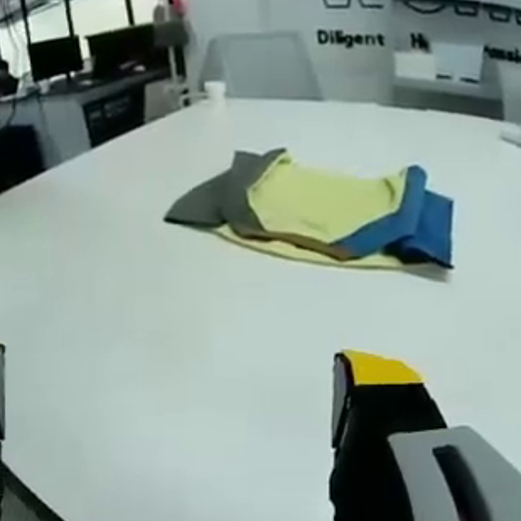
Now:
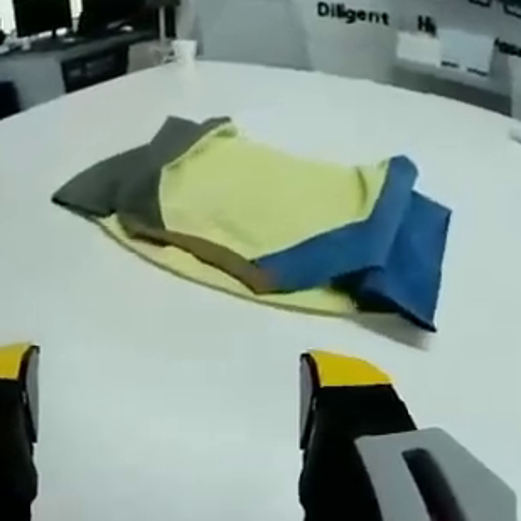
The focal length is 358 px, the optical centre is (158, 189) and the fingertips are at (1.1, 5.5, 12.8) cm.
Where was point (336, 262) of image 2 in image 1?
[384, 237]
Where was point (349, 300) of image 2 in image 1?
[397, 259]
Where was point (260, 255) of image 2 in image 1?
[335, 239]
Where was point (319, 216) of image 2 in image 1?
[366, 211]
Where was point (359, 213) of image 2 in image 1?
[392, 207]
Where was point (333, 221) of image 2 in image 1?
[376, 214]
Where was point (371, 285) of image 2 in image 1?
[409, 245]
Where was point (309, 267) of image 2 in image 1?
[368, 242]
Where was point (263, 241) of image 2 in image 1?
[335, 231]
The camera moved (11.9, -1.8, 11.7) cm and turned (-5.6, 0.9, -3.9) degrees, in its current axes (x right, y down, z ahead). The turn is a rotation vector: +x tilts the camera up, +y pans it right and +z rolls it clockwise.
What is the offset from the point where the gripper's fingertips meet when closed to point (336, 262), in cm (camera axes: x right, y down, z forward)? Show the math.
Match in image 1: (384, 237)
Lens distortion: too large to triangulate
Depth by eye ≈ 24.2 cm
Right of the camera ≈ 13.3 cm
Down from the camera ≈ 5.5 cm
Offset = (right, down, depth) - fingertips = (13.3, 5.5, 24.2) - (1.1, 5.5, 12.8) = (12.2, 0.0, 11.4) cm
Would closing now pinch that exact spot? no
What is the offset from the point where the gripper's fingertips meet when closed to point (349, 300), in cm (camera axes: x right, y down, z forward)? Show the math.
Match in image 1: (397, 259)
Lens distortion: too large to triangulate
Depth by eye ≈ 22.2 cm
Right of the camera ≈ 13.7 cm
Down from the camera ≈ 7.9 cm
Offset = (right, down, depth) - fingertips = (13.7, 7.9, 22.2) - (1.1, 5.5, 12.8) = (12.6, 2.4, 9.4) cm
Would closing now pinch that exact spot? no
